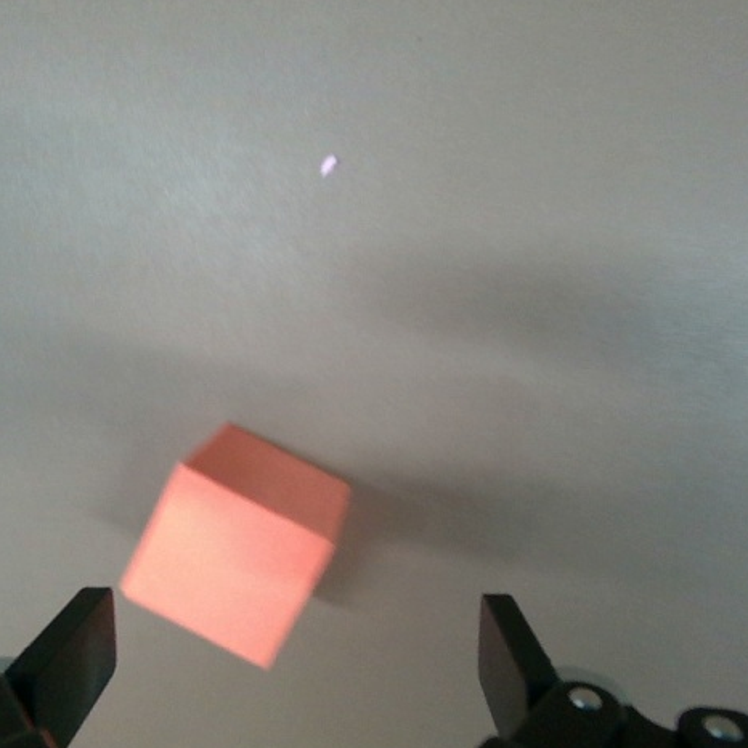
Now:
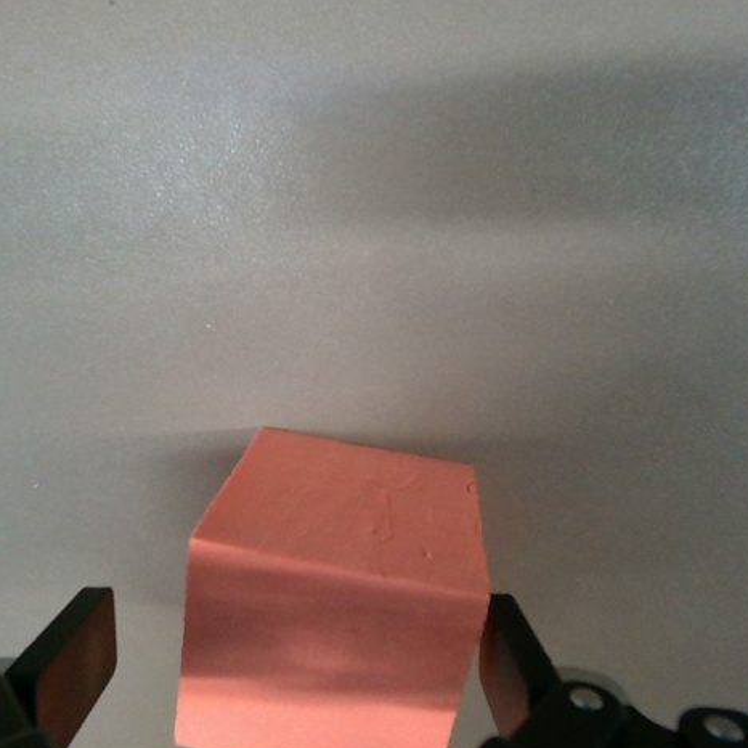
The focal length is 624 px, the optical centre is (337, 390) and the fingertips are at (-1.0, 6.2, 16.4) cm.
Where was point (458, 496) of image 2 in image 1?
[336, 497]
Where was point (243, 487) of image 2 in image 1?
[212, 449]
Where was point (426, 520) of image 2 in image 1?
[312, 500]
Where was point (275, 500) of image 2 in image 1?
[230, 462]
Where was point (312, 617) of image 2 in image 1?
[235, 526]
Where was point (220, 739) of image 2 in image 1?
[151, 592]
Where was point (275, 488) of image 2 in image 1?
[231, 456]
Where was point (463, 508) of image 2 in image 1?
[336, 503]
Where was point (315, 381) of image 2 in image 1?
[265, 404]
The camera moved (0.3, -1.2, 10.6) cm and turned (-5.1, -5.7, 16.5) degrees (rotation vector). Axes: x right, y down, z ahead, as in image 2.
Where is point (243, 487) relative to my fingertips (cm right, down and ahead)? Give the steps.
In image 1: (212, 449)
Lens distortion: small
Corrected for the turn = (212, 449) rotated by (5.1, 5.7, -16.5) degrees = (289, 417)
Shift in y = 417 - 487 = -70 px
Pixels from centre = 417 - 390 = 27 px
Depth = (focal length × move down - pixels from centre × move ahead) / shift = (624 × (-1.2) - 27 × 10.6) / (-70) = (-748.8 - 286.2) / (-70) = -1035 / (-70) = 14.8 cm
Right of the camera = (x - centre x) × depth / focal length = (243 - 337) × 14.8 / 624 = -2.2 cm
Down from the camera = (y - centre y) × depth / focal length = (487 - 390) × 14.8 / 624 = 2.3 cm
Offset = (right, down, depth) - fingertips = (-2.2, 2.3, 14.8) - (-1.0, 6.2, 16.4) = (-1.2, -3.9, -1.6) cm
Between the fingers? no
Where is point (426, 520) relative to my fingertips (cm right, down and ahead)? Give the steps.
In image 1: (312, 500)
Lens distortion: small
Corrected for the turn = (312, 500) rotated by (5.1, 5.7, -16.5) degrees = (397, 438)
Shift in y = 438 - 520 = -82 px
Pixels from centre = 438 - 390 = 48 px
Depth = (focal length × move down - pixels from centre × move ahead) / shift = (624 × (-1.2) - 48 × 10.6) / (-82) = (-748.8 - 508.8) / (-82) = -1257.6 / (-82) = 15.3 cm
Right of the camera = (x - centre x) × depth / focal length = (426 - 337) × 15.3 / 624 = 2.2 cm
Down from the camera = (y - centre y) × depth / focal length = (520 - 390) × 15.3 / 624 = 3.2 cm
Offset = (right, down, depth) - fingertips = (2.2, 3.2, 15.3) - (-1.0, 6.2, 16.4) = (3.2, -3.0, -1.1) cm
Between the fingers? no
